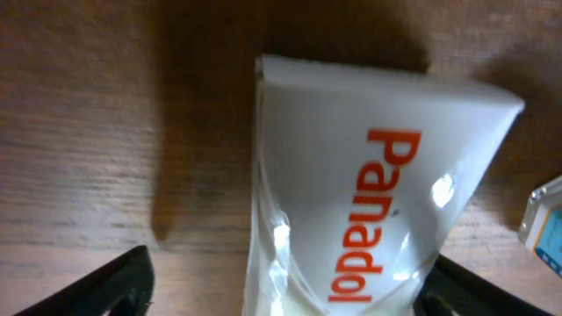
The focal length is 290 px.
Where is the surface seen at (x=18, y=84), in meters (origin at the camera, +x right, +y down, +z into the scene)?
(-0.067, -0.019, 0.072)

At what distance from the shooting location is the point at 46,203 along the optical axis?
90mm

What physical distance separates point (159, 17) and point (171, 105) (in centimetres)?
2.2

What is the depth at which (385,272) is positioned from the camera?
0.068 m

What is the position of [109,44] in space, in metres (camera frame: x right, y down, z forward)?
(-0.042, -0.028, 0.069)

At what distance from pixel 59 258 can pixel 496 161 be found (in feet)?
0.515

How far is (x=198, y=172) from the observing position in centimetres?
8.8

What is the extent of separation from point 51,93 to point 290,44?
0.064m

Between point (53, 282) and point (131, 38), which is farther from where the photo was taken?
point (53, 282)

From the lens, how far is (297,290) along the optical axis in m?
0.070

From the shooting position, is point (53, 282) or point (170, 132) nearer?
point (170, 132)

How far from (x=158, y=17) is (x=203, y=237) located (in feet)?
0.233

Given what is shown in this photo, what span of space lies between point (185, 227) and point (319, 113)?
7.0 cm

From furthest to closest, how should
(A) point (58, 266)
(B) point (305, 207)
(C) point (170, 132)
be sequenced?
(A) point (58, 266) → (C) point (170, 132) → (B) point (305, 207)

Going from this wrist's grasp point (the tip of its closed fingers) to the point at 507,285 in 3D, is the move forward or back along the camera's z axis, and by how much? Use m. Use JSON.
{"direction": "forward", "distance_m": 0.038}

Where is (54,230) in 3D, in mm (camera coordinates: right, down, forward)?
(-77, 24, 96)

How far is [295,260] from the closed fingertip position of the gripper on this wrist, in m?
0.032

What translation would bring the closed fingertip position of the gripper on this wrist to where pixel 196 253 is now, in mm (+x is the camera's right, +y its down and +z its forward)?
(-31, 2, 11)

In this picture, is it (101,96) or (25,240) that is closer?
(101,96)

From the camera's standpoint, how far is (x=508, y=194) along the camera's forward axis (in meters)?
0.103

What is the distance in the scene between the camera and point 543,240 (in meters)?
0.098

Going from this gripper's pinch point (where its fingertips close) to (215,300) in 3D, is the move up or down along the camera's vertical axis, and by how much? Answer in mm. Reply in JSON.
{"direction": "down", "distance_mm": 27}

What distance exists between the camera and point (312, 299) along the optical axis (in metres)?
0.072

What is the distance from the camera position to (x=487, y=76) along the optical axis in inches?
3.17

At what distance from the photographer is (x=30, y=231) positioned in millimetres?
95

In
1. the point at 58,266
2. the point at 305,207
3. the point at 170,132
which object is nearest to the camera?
the point at 305,207

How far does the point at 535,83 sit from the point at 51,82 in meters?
0.134
